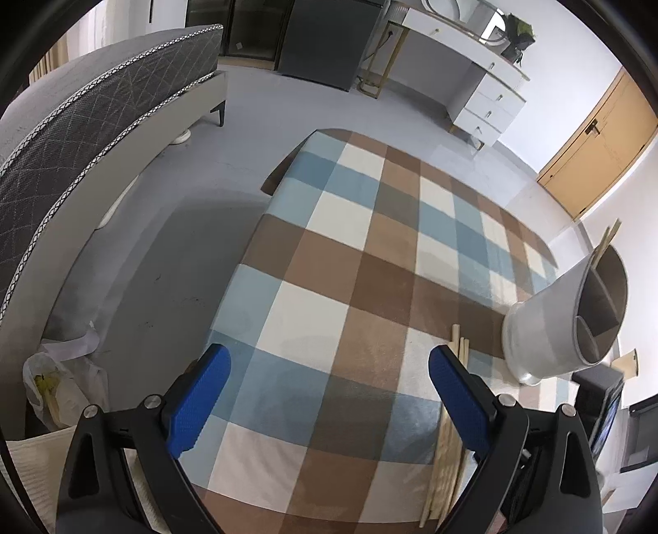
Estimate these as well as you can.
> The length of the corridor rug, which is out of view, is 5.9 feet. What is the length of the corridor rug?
The corridor rug is 5.9 feet long.
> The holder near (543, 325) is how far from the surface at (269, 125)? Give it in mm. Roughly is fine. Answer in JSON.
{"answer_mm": 1085}
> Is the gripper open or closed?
The gripper is open.
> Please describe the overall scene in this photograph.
A table covered with a brown, blue and white checked cloth stands in a room with a grey floor, holding a bundle of wooden sticks and a light-coloured cylindrical container with more sticks in it. A bed with a grey quilted side is on the left, and a white dressing table with drawers and a wooden door are in the background. Two blue-tipped gripper jaws extend into the foreground.
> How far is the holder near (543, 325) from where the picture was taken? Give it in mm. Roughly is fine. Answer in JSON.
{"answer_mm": 194}
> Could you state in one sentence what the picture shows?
The picture shows a gripper with blue-tipped jaws facing a cloth-covered table that holds wooden sticks and a cylindrical container, in a room furnished with a bed and a white dressing table.
